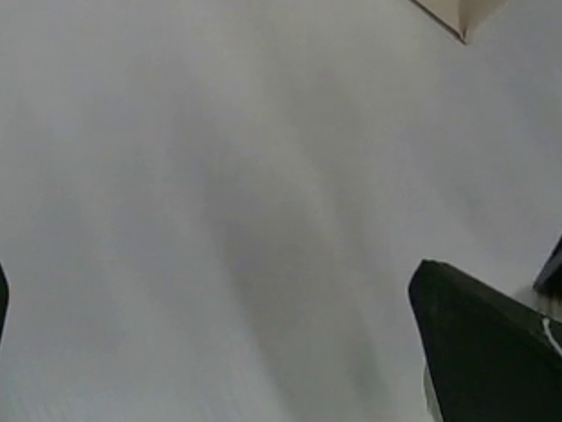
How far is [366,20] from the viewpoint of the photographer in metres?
0.535

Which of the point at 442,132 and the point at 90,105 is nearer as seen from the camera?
the point at 90,105

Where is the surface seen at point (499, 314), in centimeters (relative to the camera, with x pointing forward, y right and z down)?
(11.4, 3.4, 1.6)

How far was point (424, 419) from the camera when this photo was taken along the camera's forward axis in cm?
43.2

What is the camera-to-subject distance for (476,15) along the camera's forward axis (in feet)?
1.853

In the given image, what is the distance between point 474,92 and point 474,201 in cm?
9.8

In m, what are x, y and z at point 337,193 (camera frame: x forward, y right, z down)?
(0.462, 0.036, -0.011)

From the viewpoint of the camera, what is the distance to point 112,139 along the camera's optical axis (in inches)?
15.61

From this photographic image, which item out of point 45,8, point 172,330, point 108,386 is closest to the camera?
point 108,386

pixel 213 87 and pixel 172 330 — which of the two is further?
pixel 213 87

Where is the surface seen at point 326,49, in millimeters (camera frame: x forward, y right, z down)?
(503, 32, -115)

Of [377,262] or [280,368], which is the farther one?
[377,262]

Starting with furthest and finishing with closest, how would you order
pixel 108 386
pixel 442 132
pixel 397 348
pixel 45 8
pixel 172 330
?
1. pixel 442 132
2. pixel 397 348
3. pixel 45 8
4. pixel 172 330
5. pixel 108 386

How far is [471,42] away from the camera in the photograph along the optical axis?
58.5cm

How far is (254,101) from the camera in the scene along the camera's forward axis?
45.6cm

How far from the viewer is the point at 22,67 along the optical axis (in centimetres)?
38.5

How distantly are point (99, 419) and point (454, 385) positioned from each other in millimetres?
251

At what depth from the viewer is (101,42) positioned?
0.416 meters

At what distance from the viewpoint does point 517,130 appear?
572mm

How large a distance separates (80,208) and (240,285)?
101 millimetres

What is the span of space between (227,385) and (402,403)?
0.376ft

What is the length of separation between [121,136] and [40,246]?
8.2 centimetres

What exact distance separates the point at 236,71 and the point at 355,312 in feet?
0.563
